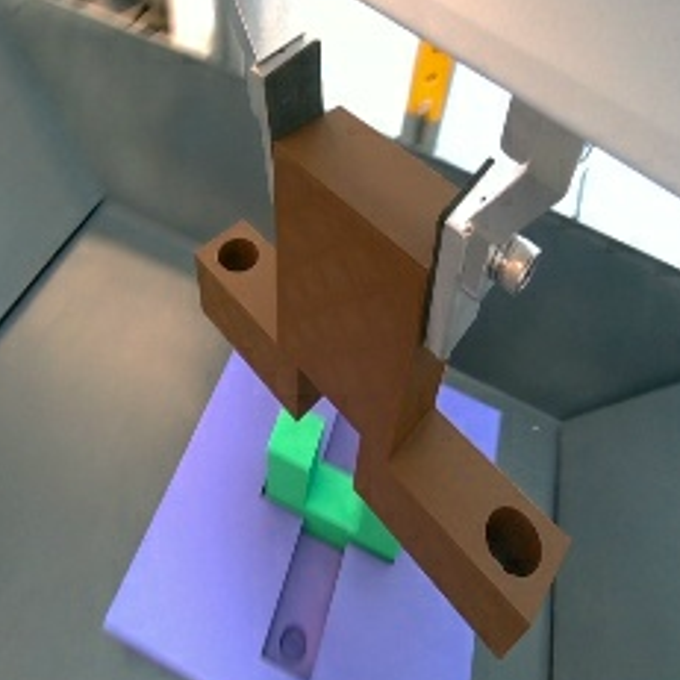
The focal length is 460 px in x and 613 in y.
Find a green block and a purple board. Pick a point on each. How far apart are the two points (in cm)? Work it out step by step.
Green block: pixel (292, 445), depth: about 29.9 cm
Purple board: pixel (198, 596), depth: about 30.1 cm
Difference across the image: about 9.7 cm
Depth difference = 30.1 - 29.9 = 0.2 cm
Straight-line distance = sqrt(difference across the image^2 + depth difference^2) = sqrt(9.7^2 + 0.2^2) = 9.7 cm
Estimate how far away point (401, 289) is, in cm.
12.5
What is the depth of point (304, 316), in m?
0.166
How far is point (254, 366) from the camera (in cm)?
21.7
